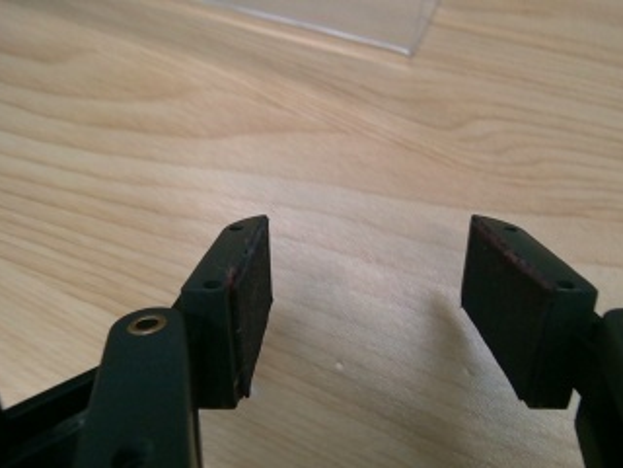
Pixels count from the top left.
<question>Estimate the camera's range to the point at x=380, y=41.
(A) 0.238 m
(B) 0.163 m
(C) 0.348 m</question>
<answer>B</answer>
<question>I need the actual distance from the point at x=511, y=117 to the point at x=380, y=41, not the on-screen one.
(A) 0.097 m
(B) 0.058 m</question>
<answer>B</answer>
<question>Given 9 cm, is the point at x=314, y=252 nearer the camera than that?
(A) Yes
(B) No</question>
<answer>B</answer>
